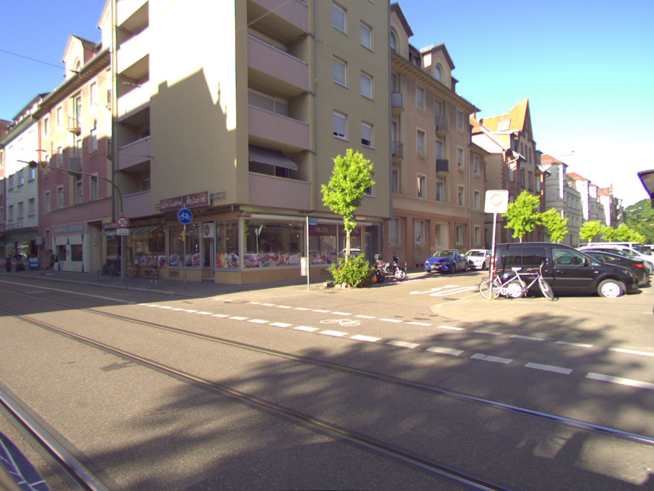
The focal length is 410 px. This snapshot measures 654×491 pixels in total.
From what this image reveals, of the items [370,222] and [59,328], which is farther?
[370,222]

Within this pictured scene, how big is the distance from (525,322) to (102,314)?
978cm

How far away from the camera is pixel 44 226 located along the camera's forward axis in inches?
1415

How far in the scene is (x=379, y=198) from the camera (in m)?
24.0

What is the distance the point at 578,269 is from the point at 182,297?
12.9 m

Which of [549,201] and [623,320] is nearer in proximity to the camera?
[623,320]

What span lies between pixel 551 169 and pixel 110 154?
58.2 metres

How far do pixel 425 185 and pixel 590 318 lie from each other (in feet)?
73.8

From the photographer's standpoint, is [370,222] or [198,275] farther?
[370,222]

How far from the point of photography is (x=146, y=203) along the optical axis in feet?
71.1

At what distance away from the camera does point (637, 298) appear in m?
11.2

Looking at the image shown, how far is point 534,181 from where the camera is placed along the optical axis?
5259 centimetres

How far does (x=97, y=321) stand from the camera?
8.96 metres

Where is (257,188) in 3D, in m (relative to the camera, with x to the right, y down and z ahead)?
(-2.93, -2.35, 17.19)

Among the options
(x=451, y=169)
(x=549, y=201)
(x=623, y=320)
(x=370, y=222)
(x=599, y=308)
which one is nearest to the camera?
(x=623, y=320)

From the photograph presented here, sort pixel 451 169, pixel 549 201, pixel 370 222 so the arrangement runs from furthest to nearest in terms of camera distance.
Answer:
pixel 549 201
pixel 451 169
pixel 370 222

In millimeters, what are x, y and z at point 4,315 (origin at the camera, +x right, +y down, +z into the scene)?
(-7934, 1678, 10056)

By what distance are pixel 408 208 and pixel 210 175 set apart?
1504 cm

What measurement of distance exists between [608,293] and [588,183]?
77706 millimetres

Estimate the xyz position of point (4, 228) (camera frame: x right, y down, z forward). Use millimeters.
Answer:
(-35760, -1862, 45301)

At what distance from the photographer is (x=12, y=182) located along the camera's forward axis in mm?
44059

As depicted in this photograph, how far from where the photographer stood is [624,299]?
11154 mm

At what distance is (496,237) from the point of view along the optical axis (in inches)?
1752
